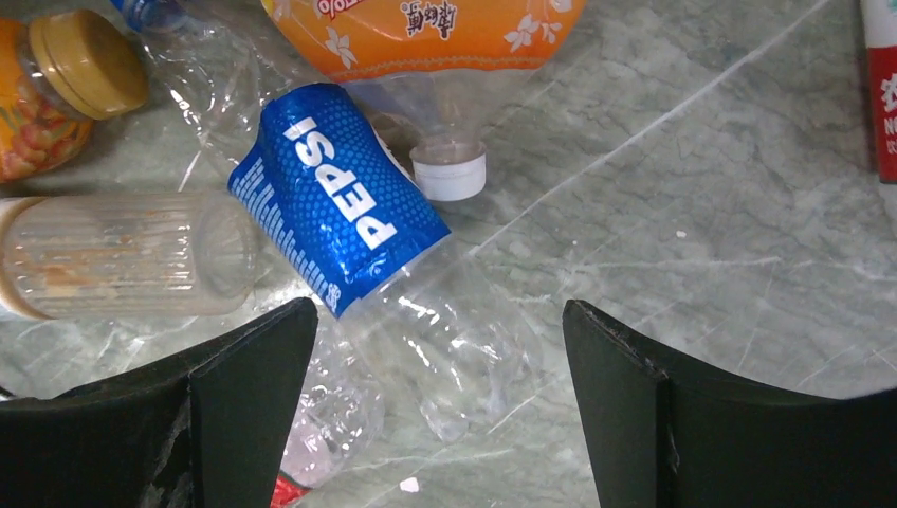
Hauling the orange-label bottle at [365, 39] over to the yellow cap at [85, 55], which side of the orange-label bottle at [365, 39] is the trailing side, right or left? Right.
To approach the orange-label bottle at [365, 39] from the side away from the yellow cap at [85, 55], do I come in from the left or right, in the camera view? Right.
